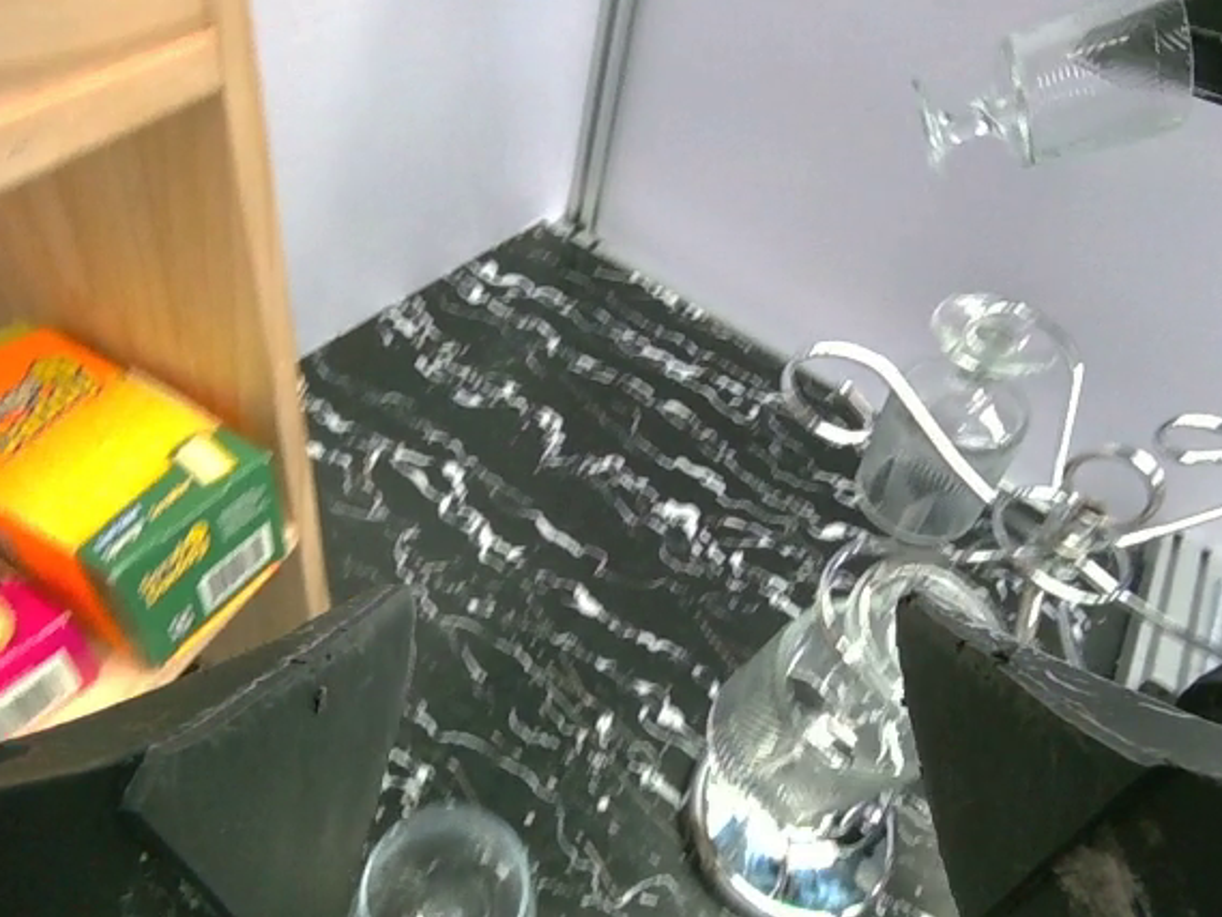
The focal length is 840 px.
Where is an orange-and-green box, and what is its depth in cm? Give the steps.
Location: (121, 492)
Opposite edges: (39, 580), (167, 389)
Size in pixels = sqrt((167 - 39)**2 + (580 - 389)**2) = 230 px
Physical size ~ 8.3 cm
Distance from the camera = focal length * physical size / size in pixels = 840 * 8.3 / 230 = 30.3 cm
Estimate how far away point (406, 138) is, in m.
0.706
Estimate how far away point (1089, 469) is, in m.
0.862
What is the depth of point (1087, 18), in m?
0.380
